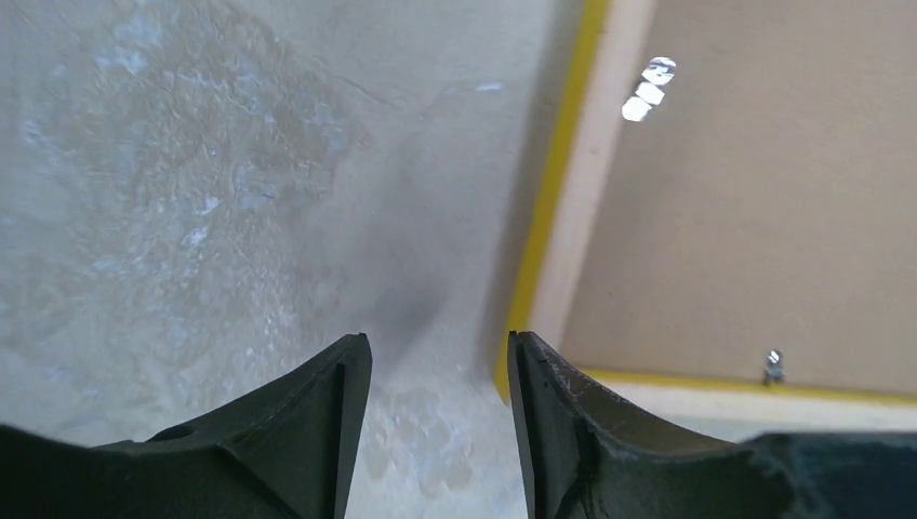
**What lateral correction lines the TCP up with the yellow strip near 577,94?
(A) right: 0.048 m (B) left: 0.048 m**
(A)

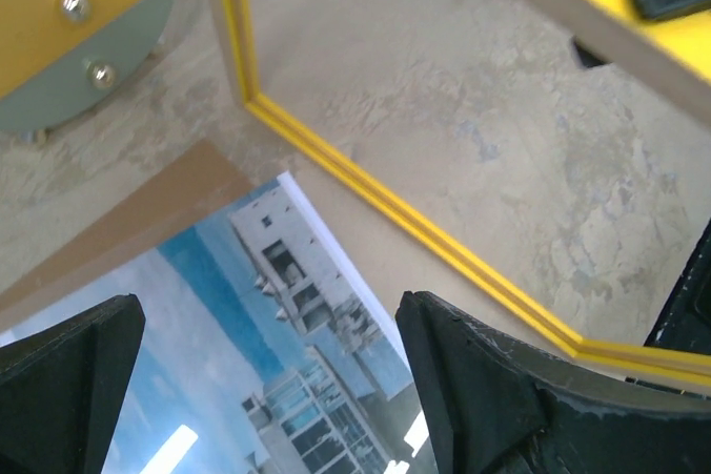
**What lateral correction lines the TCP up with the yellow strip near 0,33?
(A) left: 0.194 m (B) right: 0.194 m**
(A)

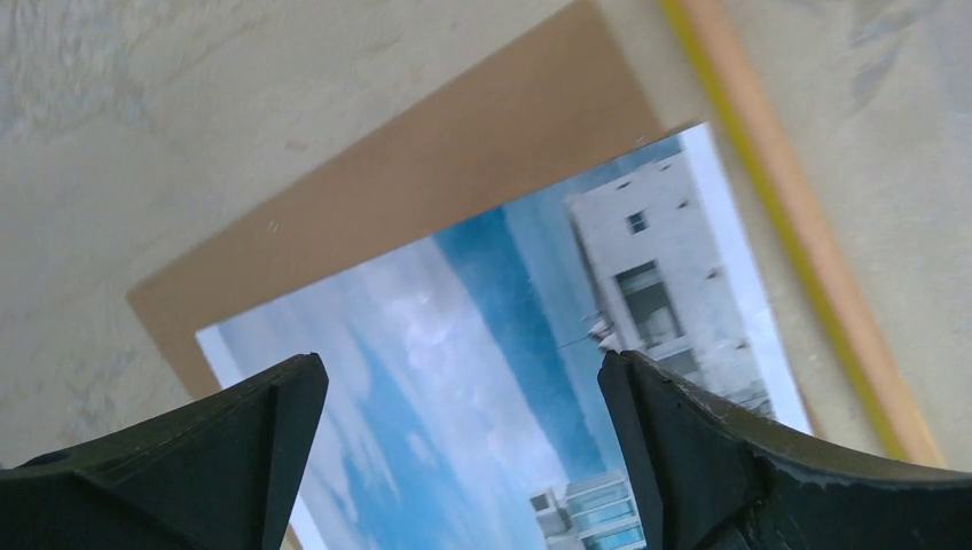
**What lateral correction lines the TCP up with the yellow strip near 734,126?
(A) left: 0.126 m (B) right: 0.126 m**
(B)

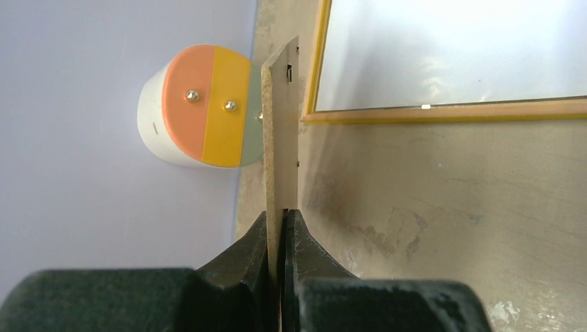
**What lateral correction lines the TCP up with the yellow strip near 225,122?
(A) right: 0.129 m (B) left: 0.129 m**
(B)

